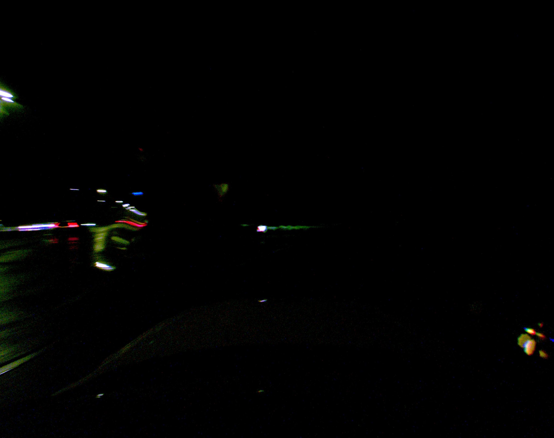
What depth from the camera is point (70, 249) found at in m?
11.0

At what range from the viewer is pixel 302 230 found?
20.7 metres

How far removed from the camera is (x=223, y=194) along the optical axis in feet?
29.9

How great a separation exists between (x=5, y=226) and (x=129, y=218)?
17.6m

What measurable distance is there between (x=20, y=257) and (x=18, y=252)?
84.2 inches

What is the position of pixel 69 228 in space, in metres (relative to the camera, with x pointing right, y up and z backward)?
(-20.84, -1.00, -20.49)

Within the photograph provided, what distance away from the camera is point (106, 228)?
18.1ft

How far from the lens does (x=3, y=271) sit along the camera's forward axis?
6.26 metres

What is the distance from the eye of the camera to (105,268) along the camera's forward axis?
6.44m

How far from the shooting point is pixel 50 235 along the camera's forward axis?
19.7 metres

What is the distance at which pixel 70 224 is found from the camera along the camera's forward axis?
20.6m

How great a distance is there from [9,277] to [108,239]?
2.93 m

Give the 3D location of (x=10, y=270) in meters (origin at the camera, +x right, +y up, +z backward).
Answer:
(-8.51, -1.62, -6.52)

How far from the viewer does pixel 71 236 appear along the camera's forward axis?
2045 centimetres

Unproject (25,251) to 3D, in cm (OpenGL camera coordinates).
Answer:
(-1253, -163, -1017)
